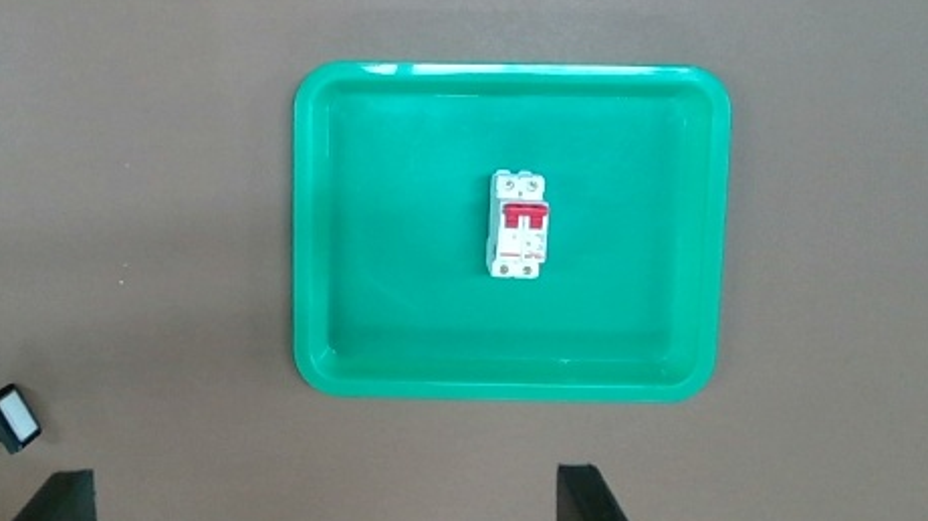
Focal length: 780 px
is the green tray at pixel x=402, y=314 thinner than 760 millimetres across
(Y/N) Y.
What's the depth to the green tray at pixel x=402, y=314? 645 millimetres.
